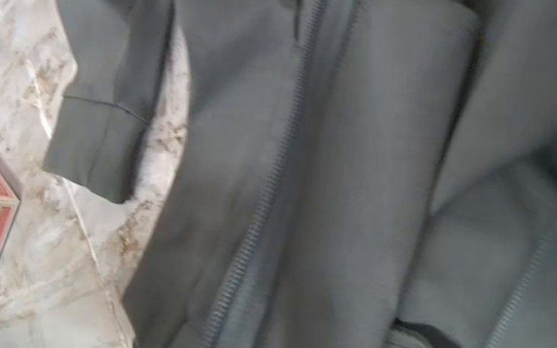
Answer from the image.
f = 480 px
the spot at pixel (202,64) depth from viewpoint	10.3 inches.
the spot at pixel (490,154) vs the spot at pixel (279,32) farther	The spot at pixel (279,32).
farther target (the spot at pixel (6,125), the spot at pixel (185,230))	The spot at pixel (6,125).
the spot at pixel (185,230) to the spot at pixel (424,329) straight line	5.2 inches.
